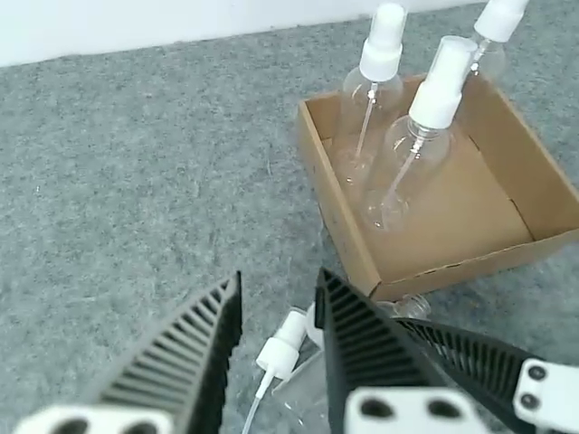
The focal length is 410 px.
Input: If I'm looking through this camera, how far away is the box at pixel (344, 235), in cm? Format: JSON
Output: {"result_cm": 25.3}
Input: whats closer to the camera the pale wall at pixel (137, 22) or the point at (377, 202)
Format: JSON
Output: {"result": "point at (377, 202)"}
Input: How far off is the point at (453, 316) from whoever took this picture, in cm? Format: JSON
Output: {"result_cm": 25.8}
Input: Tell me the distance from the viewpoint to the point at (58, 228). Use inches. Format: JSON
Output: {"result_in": 11.3}
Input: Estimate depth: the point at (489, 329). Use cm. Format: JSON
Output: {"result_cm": 25.4}
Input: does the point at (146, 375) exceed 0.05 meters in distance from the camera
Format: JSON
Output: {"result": true}
